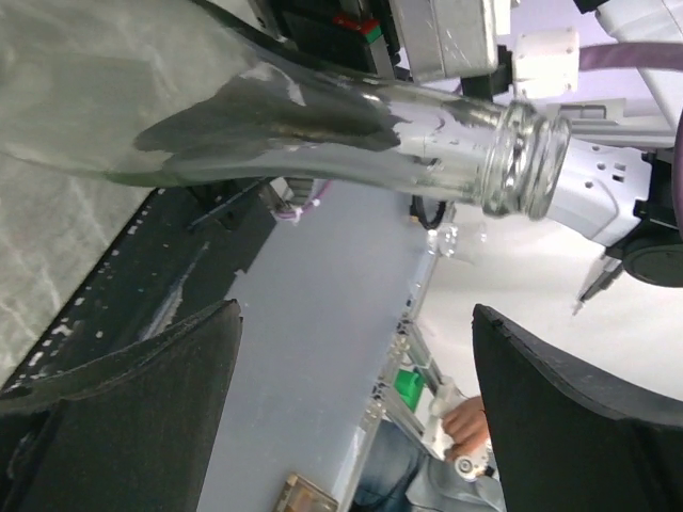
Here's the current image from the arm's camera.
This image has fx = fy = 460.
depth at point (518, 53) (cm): 12.2
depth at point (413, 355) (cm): 83.4
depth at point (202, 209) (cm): 40.1
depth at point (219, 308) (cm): 13.6
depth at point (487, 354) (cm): 12.8
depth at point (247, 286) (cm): 46.0
